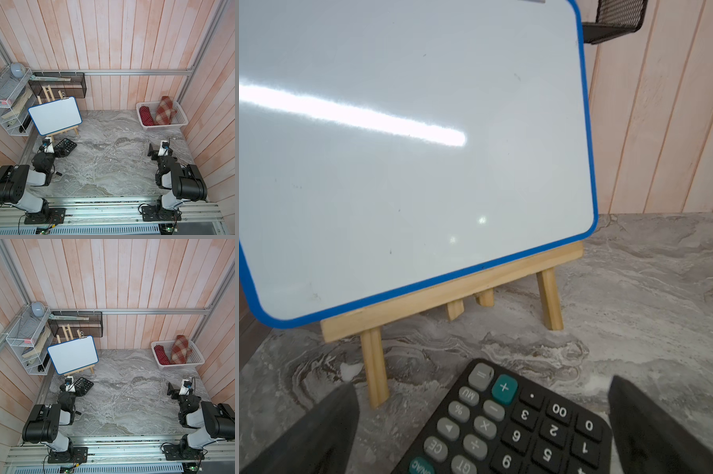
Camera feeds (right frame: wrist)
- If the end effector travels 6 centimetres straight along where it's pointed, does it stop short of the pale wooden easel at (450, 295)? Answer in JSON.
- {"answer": true}
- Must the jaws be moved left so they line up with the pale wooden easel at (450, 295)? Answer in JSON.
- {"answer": true}
